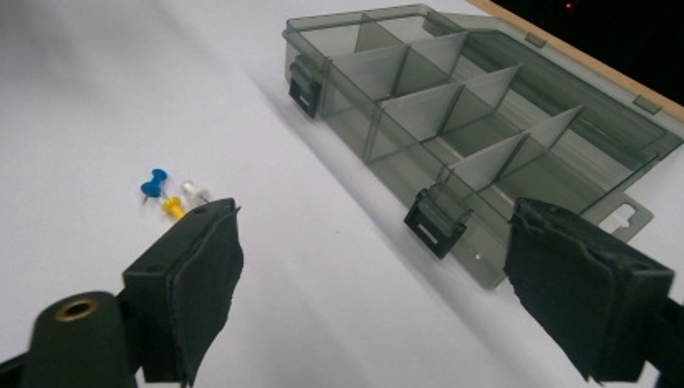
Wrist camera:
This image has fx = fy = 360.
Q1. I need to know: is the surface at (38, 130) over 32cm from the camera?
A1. No

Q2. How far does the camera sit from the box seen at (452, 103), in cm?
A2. 22.1cm

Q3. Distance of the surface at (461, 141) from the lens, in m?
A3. 0.229m

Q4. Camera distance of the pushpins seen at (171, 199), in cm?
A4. 16.8cm

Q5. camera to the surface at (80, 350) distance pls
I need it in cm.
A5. 5.0cm

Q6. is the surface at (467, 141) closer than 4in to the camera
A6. No

